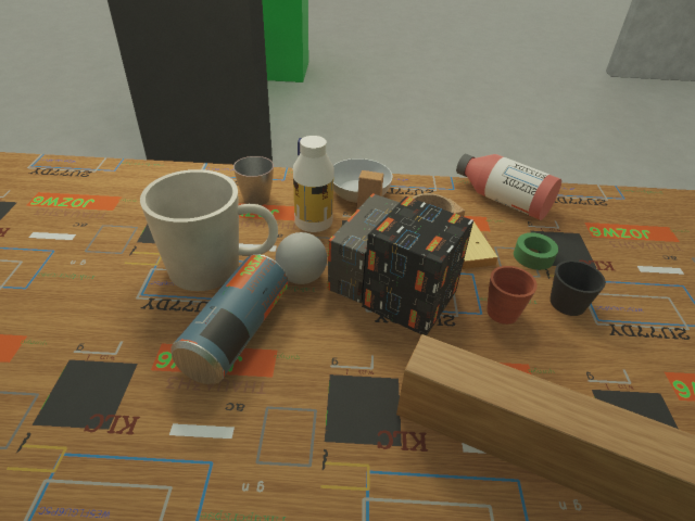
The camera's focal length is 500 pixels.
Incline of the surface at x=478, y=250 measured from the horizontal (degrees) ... 0°
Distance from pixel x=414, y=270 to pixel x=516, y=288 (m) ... 0.136 metres
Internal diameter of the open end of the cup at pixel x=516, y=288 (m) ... 0.041 metres
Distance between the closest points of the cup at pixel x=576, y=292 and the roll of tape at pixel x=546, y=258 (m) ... 0.034 metres
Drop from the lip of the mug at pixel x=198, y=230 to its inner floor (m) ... 0.093 metres
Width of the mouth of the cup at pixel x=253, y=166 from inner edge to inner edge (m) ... 0.049 metres
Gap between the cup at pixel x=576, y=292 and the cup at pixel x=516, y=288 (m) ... 0.030 metres
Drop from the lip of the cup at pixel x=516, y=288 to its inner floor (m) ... 0.044 metres
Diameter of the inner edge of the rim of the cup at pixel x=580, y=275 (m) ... 0.046 metres
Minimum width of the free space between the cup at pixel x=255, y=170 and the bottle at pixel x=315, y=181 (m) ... 0.042 metres
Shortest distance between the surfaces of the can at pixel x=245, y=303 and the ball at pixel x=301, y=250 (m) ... 0.005 metres
